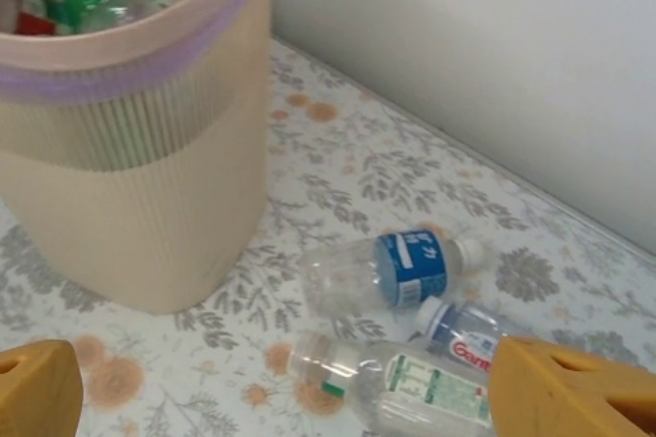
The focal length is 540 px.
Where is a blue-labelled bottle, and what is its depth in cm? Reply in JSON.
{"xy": [392, 270], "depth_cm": 45.8}
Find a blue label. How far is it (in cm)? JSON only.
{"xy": [412, 250], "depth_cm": 46.1}
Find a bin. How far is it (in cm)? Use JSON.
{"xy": [118, 137], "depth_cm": 33.2}
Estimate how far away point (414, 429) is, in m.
0.374
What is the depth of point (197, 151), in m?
0.376
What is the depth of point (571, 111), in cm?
56.6
